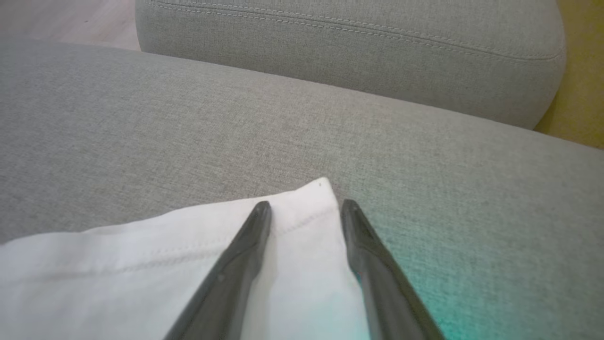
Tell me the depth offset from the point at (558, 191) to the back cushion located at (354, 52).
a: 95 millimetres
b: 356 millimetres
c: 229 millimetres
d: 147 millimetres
d

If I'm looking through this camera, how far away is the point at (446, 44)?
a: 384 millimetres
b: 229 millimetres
b

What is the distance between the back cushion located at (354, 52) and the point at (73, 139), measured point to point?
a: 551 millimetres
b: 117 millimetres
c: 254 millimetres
c

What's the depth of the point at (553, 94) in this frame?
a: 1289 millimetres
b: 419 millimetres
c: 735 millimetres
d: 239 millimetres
d

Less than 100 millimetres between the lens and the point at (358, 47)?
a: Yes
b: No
b

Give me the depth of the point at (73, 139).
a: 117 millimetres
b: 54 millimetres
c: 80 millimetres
a

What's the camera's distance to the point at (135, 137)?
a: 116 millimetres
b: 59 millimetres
a

